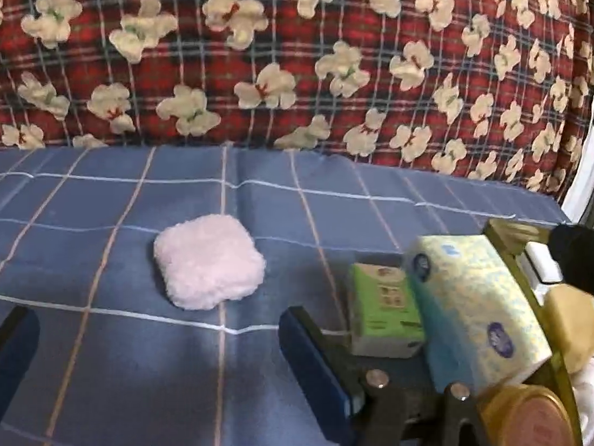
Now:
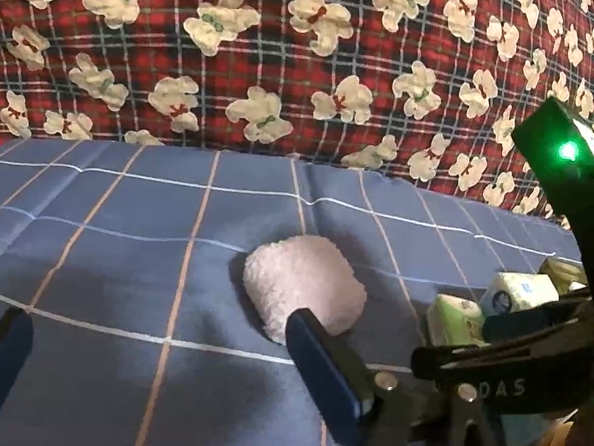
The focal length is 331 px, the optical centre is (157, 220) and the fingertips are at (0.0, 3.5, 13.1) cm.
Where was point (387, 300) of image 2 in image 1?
[300, 269]
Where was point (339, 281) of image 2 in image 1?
[237, 252]
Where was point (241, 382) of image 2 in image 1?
[147, 340]
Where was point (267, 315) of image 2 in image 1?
[166, 284]
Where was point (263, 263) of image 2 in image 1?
[166, 240]
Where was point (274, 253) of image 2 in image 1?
[176, 232]
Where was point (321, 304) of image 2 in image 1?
[215, 273]
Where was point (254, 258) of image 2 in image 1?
[160, 237]
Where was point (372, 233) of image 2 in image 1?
[295, 209]
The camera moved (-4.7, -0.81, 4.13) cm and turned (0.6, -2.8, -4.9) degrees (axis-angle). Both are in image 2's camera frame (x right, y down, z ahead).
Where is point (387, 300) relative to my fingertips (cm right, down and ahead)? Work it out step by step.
Same point in image 1: (300, 269)
Lens distortion: too large to triangulate
Estimated depth ≈ 19.2 cm
Right of the camera ≈ 16.7 cm
Down from the camera ≈ 5.8 cm
From the fingertips = (right, down, depth) - fingertips = (16.7, 5.8, 19.2) - (0.0, 3.5, 13.1) = (16.7, 2.3, 6.1) cm
Between the fingers? no
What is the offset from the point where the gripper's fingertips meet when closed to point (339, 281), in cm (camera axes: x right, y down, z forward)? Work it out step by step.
Same point in image 1: (237, 252)
Lens distortion: too large to triangulate
Estimated depth ≈ 17.2 cm
Right of the camera ≈ 10.8 cm
Down from the camera ≈ 3.6 cm
From the fingertips = (right, down, depth) - fingertips = (10.8, 3.6, 17.2) - (0.0, 3.5, 13.1) = (10.8, 0.1, 4.1) cm
Between the fingers? no
